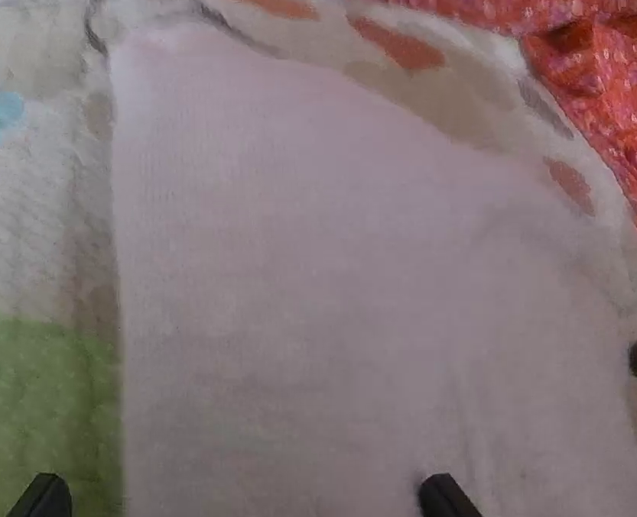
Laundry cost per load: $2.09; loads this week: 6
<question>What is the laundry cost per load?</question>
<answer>$2.09</answer>
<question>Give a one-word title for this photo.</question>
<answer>Fabric</answer>
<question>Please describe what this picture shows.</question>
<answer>A pale pink piece of cloth lies on a patterned, multicoloured fabric, with some red material at the top right and dark gripper tips at the edges.</answer>
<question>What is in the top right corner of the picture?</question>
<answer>Crinkled red fabric</answer>
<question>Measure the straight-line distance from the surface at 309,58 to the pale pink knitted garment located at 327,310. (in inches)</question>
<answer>8.8 inches.</answer>
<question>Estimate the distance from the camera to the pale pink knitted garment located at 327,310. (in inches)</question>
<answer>5.6 inches.</answer>
